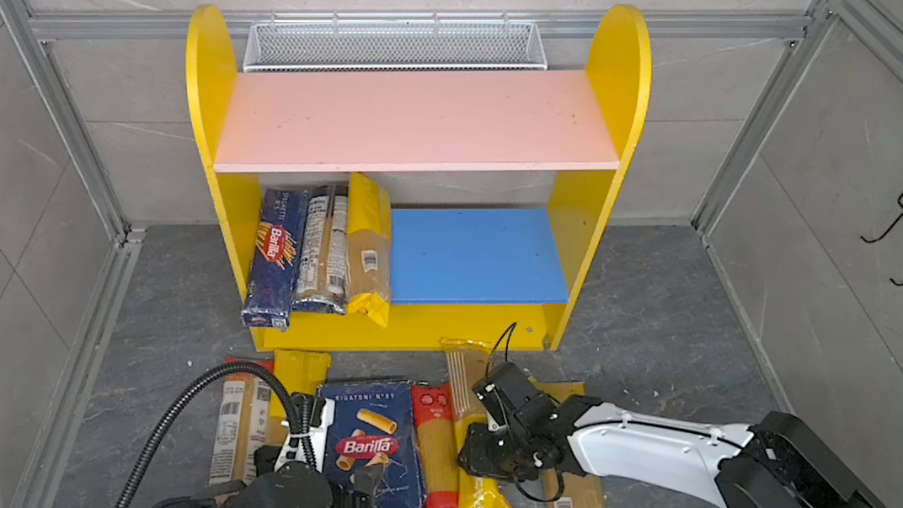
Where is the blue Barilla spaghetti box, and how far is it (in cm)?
(272, 277), 91.4 cm
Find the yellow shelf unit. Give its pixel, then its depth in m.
(526, 167), 0.738 m
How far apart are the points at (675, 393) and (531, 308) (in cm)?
26.6
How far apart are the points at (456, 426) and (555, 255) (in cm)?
31.9
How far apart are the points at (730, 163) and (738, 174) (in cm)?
2.7
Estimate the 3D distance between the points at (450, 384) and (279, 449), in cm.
36.0
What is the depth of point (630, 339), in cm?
106.4
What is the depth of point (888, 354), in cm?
83.8
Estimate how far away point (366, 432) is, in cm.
88.8
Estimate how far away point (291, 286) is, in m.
0.908
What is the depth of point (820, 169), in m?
0.962
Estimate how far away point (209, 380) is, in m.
0.515
